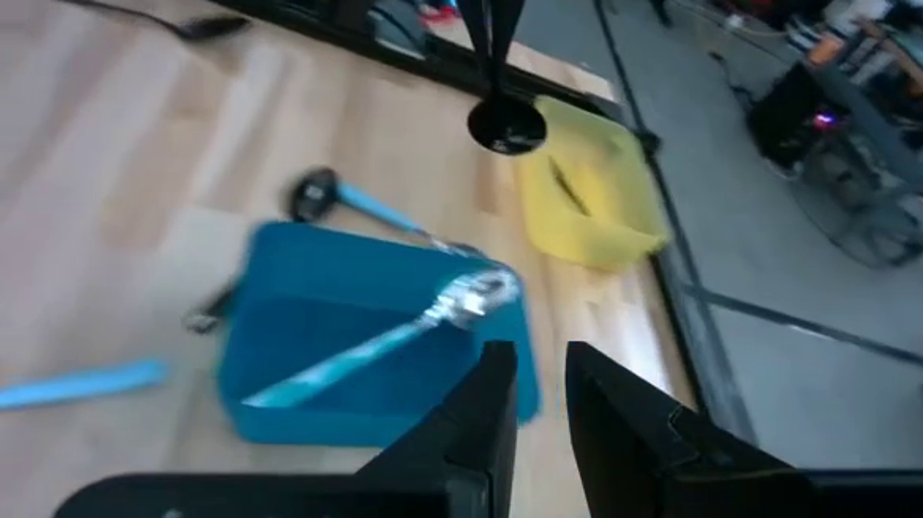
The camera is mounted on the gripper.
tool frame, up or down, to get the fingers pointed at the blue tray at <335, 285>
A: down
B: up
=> A: down
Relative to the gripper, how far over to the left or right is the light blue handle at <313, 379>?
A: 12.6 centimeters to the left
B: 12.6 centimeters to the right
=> A: 12.6 centimeters to the left
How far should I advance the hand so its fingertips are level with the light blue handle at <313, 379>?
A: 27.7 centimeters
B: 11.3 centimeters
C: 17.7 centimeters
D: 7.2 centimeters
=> C: 17.7 centimeters
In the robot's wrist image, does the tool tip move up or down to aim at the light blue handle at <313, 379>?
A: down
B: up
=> A: down
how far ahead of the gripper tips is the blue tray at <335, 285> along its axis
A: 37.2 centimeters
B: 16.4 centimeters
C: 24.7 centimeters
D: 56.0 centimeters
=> C: 24.7 centimeters
